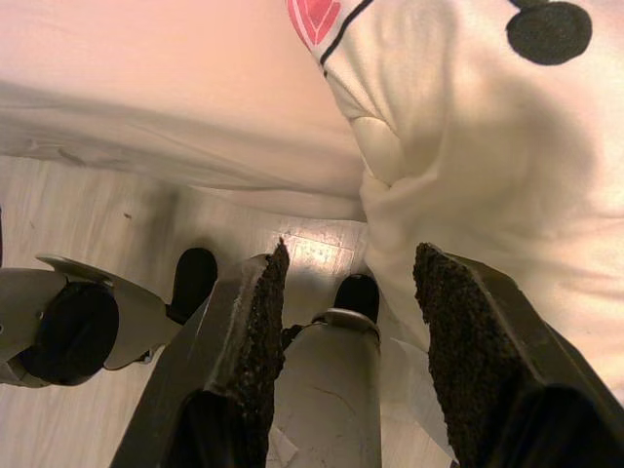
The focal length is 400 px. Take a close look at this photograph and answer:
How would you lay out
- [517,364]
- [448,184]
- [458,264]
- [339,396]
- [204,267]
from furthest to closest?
[204,267] > [339,396] > [448,184] > [458,264] > [517,364]

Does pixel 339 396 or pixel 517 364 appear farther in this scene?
pixel 339 396

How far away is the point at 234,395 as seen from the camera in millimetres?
60

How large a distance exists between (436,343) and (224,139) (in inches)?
6.87

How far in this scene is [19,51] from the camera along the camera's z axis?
0.748 feet

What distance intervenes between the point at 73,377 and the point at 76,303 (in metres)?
0.064

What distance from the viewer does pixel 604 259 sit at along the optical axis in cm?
10.4

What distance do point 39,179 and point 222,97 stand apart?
663 millimetres

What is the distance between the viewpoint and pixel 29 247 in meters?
0.719

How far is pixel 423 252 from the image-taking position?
0.368ft

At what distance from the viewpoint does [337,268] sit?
0.657 metres

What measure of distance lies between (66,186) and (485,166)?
762 millimetres

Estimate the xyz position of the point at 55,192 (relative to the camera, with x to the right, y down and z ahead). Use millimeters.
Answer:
(-457, -71, 704)

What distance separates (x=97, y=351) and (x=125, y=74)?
0.264m

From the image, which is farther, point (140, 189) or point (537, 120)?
point (140, 189)

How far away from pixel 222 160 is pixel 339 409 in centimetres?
16.0

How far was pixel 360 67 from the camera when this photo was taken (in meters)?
0.138

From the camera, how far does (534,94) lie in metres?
0.100

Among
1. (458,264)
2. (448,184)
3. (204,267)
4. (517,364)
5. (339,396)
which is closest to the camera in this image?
(517,364)

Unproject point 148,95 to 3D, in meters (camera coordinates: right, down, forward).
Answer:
(-0.091, -0.077, 0.220)

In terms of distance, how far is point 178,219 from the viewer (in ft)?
2.227

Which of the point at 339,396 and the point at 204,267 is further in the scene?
the point at 204,267

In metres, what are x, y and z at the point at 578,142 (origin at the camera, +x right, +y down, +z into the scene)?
(0.067, -0.022, 0.099)
